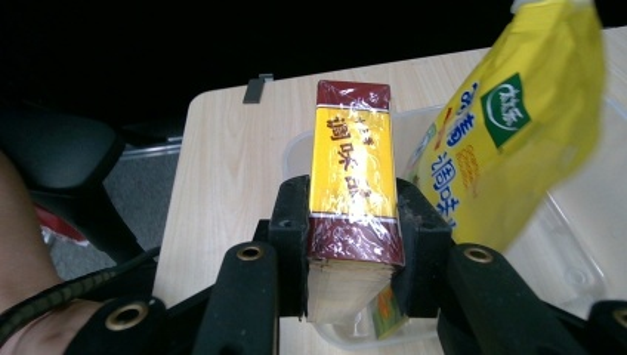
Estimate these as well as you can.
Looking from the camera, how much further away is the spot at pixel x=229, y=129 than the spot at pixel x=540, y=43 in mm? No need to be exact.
By about 261 millimetres.

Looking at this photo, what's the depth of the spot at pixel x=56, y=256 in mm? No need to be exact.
I'd estimate 1082 millimetres.

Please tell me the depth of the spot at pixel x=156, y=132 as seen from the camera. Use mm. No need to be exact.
1212 millimetres, roughly.

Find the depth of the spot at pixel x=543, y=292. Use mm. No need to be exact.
244 millimetres, roughly.

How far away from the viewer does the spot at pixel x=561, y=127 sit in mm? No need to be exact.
123 millimetres from the camera.

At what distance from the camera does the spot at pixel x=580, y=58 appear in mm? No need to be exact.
The depth is 120 millimetres.

